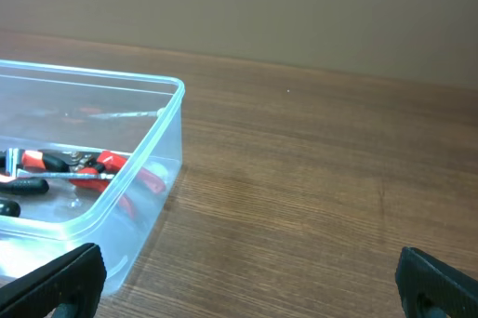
Question: How far the fingers are from the container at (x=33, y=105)? Give it in inches. Just the number.
Answer: 14.0

